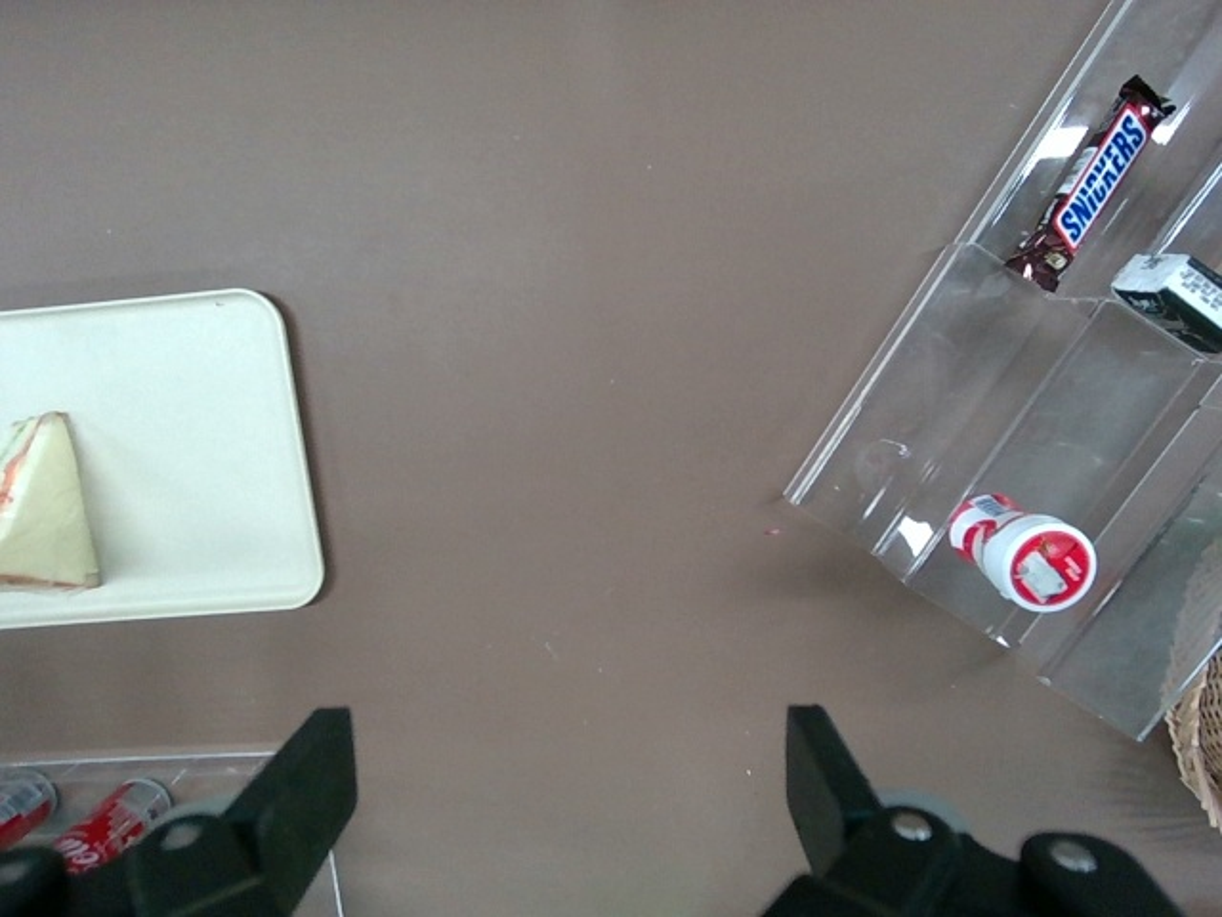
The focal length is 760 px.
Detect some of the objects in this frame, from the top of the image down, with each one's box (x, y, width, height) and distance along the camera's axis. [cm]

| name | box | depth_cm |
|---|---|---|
| white rectangular tray | [0, 290, 323, 339] | 61.5 |
| white red plastic bottle | [949, 493, 149, 120] | 39.0 |

